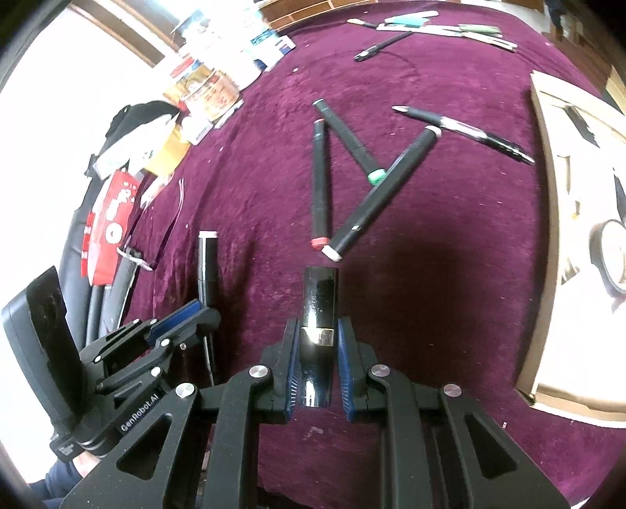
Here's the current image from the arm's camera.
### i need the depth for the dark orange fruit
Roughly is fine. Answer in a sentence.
This photo doesn't show any dark orange fruit.

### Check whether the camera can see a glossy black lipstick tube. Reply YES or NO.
YES

